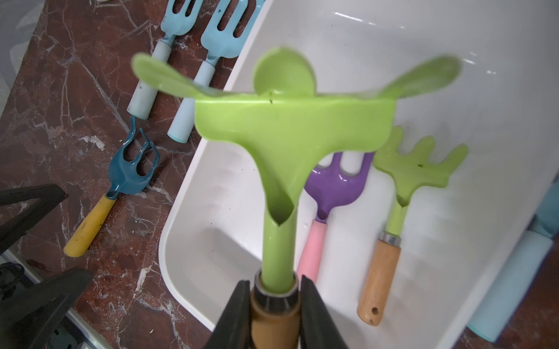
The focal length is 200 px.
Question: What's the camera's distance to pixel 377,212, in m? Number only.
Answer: 0.217

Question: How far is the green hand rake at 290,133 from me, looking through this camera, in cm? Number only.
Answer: 7.0

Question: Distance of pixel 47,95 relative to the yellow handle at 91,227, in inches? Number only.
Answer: 9.4

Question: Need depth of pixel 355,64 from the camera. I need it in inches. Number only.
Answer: 8.9

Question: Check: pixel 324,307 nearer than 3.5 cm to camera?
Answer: no

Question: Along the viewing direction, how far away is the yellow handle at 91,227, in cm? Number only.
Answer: 28.5

